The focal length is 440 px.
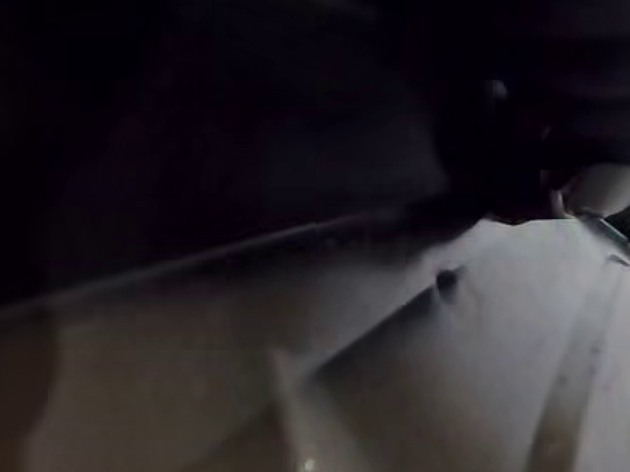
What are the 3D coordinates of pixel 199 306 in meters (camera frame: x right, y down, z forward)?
(-0.025, 0.015, 0.094)

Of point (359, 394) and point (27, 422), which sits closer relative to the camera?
point (27, 422)

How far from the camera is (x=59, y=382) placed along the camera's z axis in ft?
0.232

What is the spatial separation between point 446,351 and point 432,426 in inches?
0.95

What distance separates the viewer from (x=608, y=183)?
14.7cm

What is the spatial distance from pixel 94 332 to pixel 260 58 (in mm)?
60

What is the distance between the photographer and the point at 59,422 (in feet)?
0.218

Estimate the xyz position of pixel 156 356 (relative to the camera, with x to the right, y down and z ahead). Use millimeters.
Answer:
(-30, 23, 82)

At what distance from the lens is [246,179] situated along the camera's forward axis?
10.2 centimetres

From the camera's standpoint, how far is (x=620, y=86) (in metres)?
0.113

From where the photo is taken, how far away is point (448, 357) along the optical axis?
118mm

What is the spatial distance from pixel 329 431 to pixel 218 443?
23 mm

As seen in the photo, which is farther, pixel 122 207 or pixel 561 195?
pixel 561 195

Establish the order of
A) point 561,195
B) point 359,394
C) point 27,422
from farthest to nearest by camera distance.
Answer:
point 561,195 > point 359,394 > point 27,422

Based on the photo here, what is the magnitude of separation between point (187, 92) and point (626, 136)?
122 millimetres

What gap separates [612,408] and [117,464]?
0.492ft

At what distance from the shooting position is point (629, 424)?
0.138 m

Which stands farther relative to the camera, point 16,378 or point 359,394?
point 359,394

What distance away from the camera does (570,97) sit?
121 mm

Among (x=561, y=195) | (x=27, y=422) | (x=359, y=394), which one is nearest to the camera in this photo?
(x=27, y=422)

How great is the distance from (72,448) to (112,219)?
1.57 inches

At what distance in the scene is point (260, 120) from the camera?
97 millimetres

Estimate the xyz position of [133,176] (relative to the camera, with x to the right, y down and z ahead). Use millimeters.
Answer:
(-33, -11, 83)
